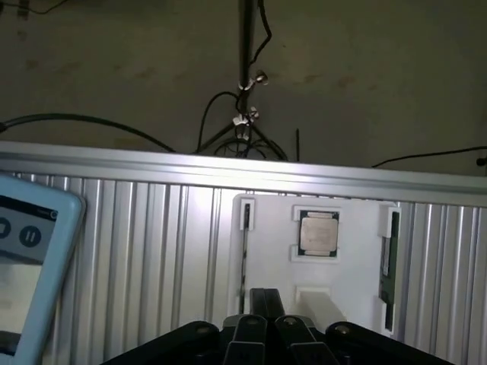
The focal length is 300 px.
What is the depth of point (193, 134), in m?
1.209
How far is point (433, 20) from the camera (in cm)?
125.8
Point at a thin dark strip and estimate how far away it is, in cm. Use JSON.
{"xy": [245, 255], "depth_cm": 35.4}
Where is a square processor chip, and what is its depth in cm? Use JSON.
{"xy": [318, 234], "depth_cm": 34.3}
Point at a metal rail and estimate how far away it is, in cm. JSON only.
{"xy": [227, 163], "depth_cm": 36.3}
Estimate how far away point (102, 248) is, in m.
0.358
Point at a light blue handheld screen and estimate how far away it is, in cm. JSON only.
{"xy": [31, 274], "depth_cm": 32.6}
